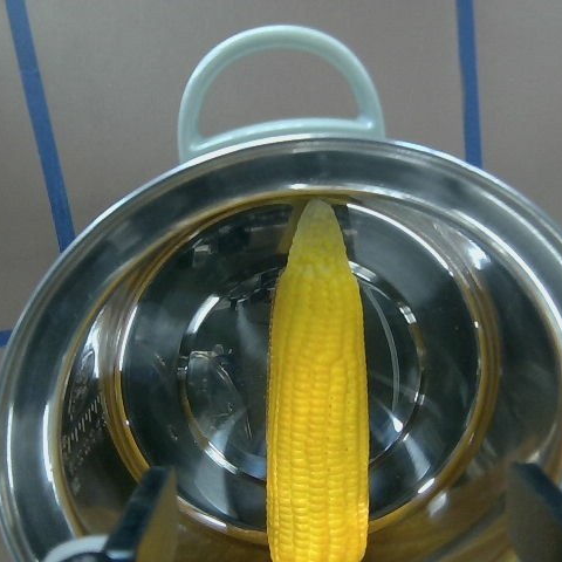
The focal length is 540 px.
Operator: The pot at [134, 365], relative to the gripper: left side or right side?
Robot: Left.
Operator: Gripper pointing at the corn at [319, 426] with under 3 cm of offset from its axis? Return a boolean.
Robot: True
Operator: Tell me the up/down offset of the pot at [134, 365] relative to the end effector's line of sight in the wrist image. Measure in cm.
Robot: Up: 0.8 cm.
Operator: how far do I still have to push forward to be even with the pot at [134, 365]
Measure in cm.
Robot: Around 9.8 cm.
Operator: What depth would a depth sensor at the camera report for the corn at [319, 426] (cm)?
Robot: Around 23.5 cm.
